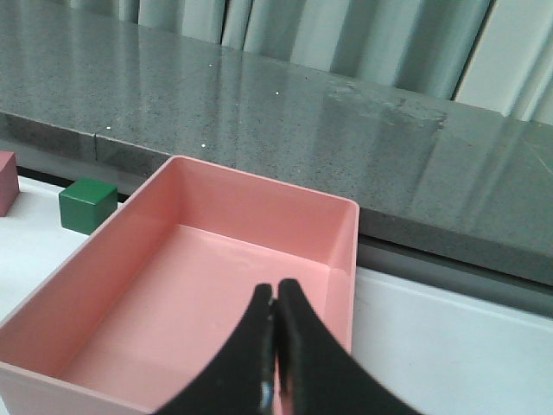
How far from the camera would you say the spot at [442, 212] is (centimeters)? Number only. 55.8
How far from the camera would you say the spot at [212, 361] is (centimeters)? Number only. 7.6
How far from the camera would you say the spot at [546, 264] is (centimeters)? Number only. 52.0
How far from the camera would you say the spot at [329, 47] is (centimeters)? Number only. 107.7
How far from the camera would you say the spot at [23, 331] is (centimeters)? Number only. 30.7
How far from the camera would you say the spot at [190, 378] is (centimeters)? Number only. 38.6
